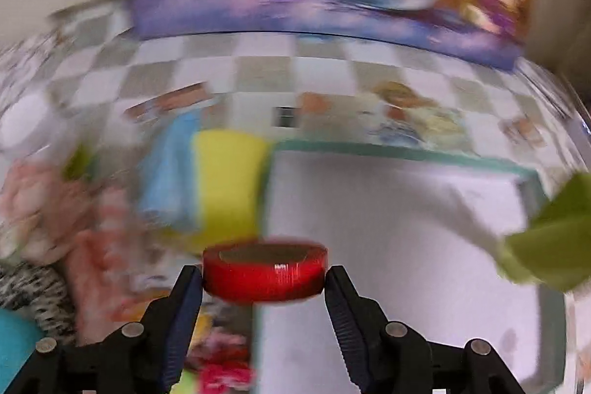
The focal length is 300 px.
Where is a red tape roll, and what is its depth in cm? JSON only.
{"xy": [255, 271], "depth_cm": 10.4}
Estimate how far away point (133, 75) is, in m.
0.312
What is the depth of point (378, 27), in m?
0.323
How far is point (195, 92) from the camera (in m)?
0.295
